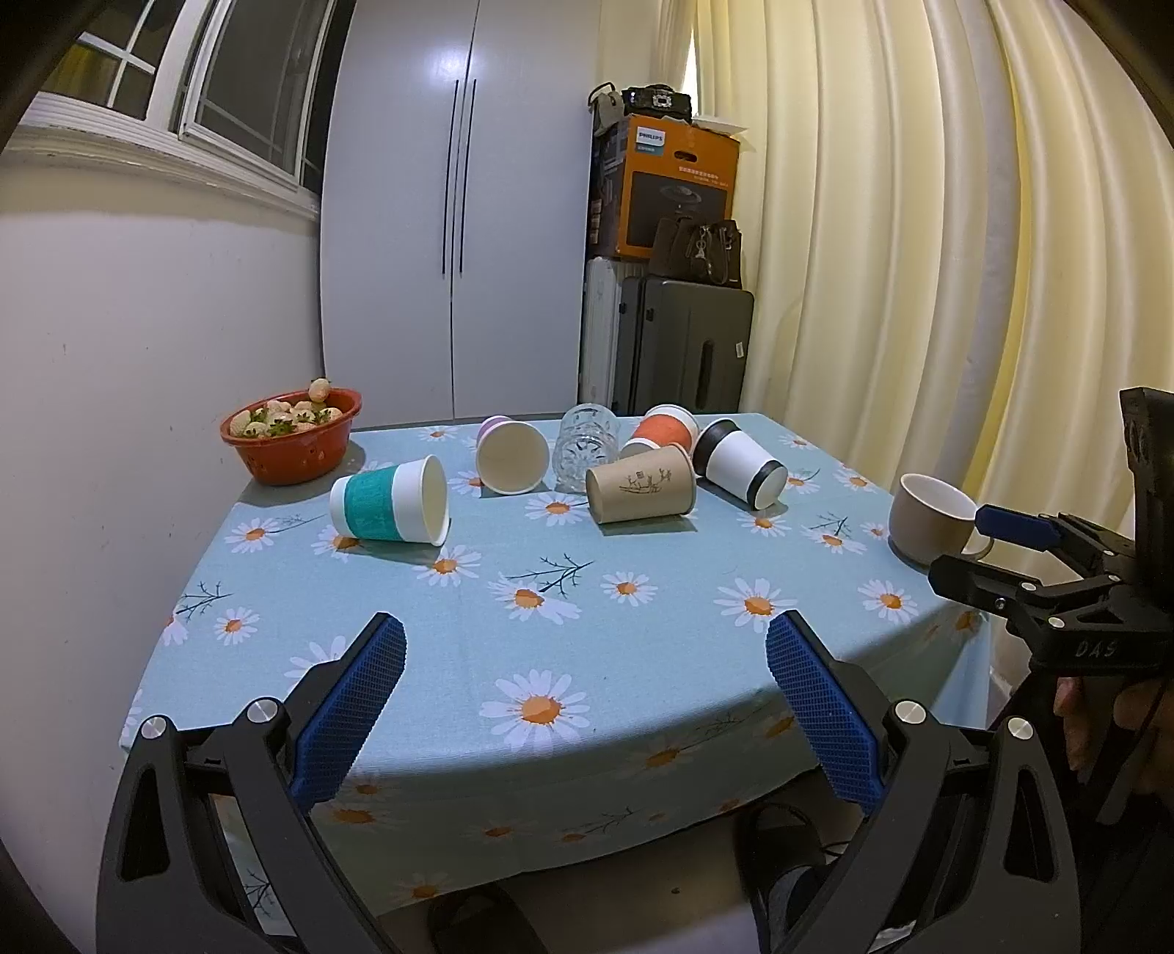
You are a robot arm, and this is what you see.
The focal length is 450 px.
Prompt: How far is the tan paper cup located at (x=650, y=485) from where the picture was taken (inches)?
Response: ~15.7 in

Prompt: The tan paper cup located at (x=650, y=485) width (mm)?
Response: ~56 mm

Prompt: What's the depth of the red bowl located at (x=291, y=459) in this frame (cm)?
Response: ~41.2 cm

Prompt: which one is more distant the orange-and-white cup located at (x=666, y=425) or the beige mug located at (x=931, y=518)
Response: the orange-and-white cup

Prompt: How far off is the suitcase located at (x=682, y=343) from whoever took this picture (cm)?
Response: ~133.0 cm

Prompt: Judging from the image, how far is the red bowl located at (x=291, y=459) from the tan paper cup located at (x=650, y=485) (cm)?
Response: ~37.6 cm

